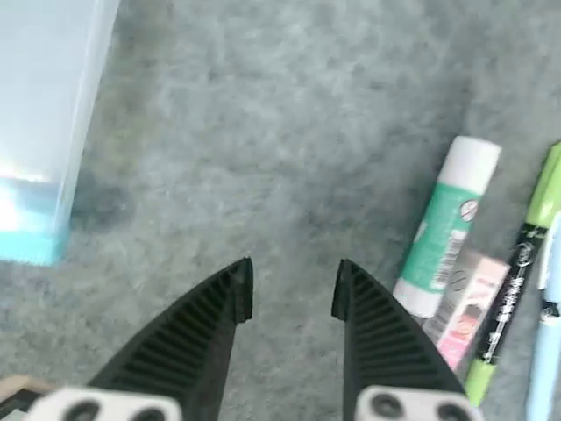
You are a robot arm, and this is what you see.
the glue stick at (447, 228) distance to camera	17.4 cm.
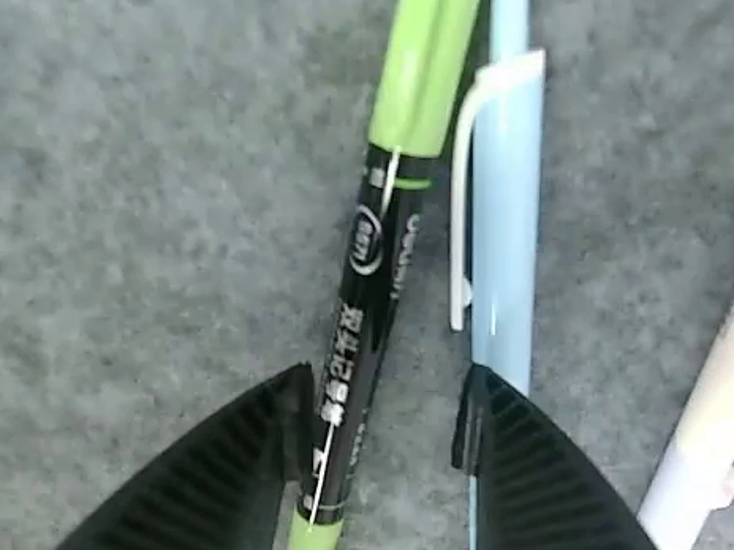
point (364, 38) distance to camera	11.8 cm.
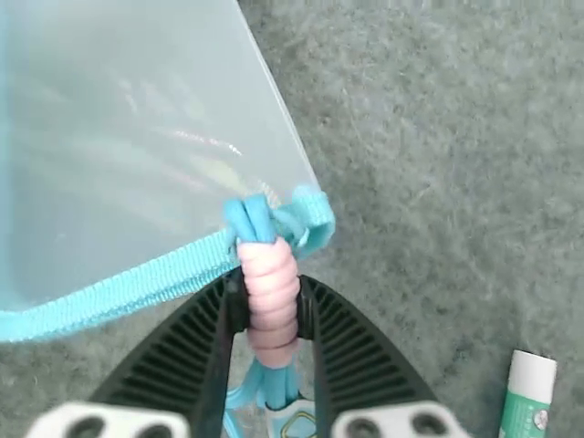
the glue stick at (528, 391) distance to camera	20.8 cm.
